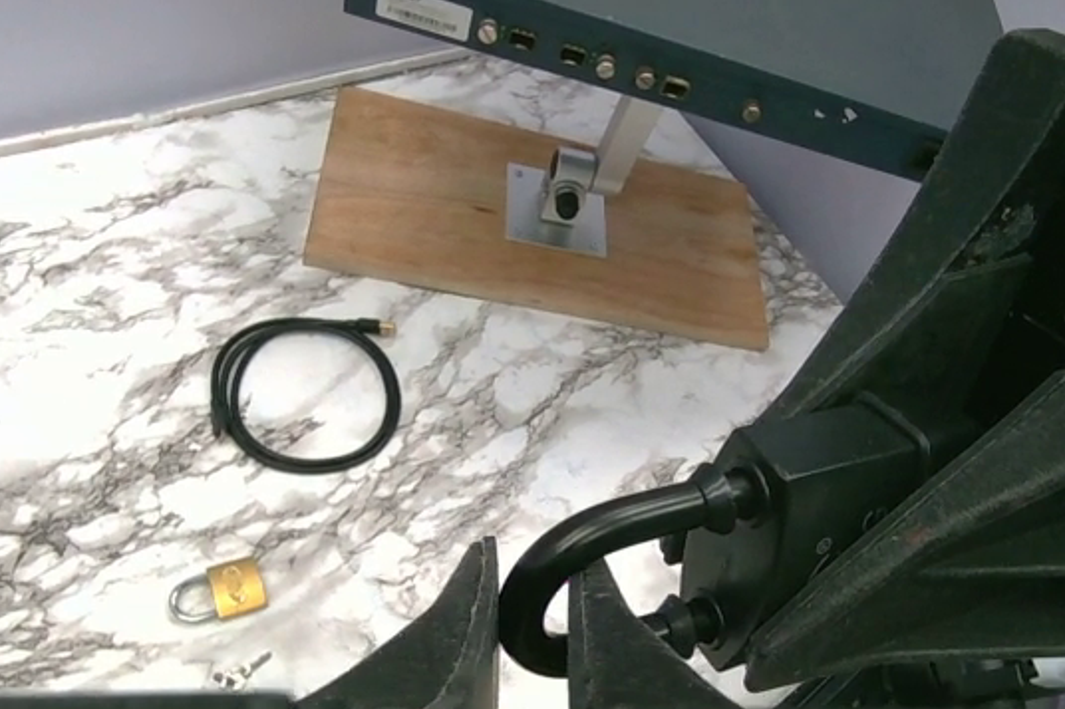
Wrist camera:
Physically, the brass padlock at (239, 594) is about 60 mm in length.
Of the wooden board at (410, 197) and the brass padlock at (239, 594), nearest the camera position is the brass padlock.
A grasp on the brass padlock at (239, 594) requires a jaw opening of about 35 mm.
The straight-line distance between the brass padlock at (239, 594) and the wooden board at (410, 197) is 393 mm.
